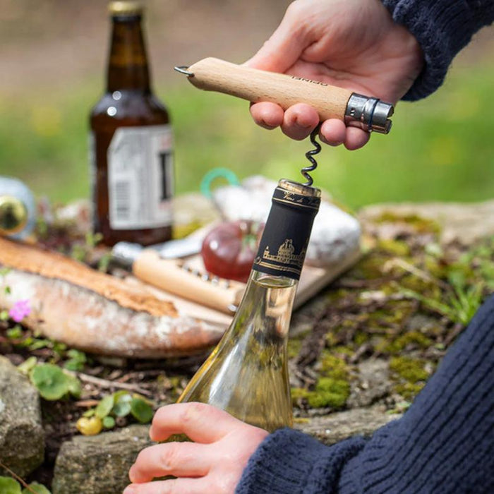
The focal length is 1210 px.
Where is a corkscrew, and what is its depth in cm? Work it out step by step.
Pixel: (291, 96)
Opposite edges: (177, 66), (391, 123)
Apparent size = sqrt((391 - 177)**2 + (123 - 66)**2) = 221 px
Actual size ~ 14.0 cm
Distance from the camera = focal length * actual size / apparent size = 1210 * 14.0 / 221 = 76.7 cm
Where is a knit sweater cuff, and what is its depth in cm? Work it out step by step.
Pixel: (296, 465)
Opposite edges: (242, 475), (362, 447)
Apparent size = sqrt((362 - 242)**2 + (475 - 447)**2) = 123 px
Actual size ~ 7.2 cm
Distance from the camera = focal length * actual size / apparent size = 1210 * 7.2 / 123 = 70.8 cm
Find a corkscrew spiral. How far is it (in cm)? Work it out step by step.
Pixel: (310, 157)
Opposite edges: (306, 185), (319, 124)
Apparent size = sqrt((319 - 306)**2 + (185 - 124)**2) = 62 px
Actual size ~ 3.9 cm
Distance from the camera = focal length * actual size / apparent size = 1210 * 3.9 / 62 = 76.1 cm
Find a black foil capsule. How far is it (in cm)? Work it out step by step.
Pixel: (287, 230)
Opposite edges: (274, 274), (300, 183)
Apparent size = sqrt((300 - 274)**2 + (274 - 183)**2) = 95 px
Actual size ~ 5.7 cm
Distance from the camera = focal length * actual size / apparent size = 1210 * 5.7 / 95 = 72.6 cm
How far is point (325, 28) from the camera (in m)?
0.90
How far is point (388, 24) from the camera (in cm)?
93.2
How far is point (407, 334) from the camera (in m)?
1.06
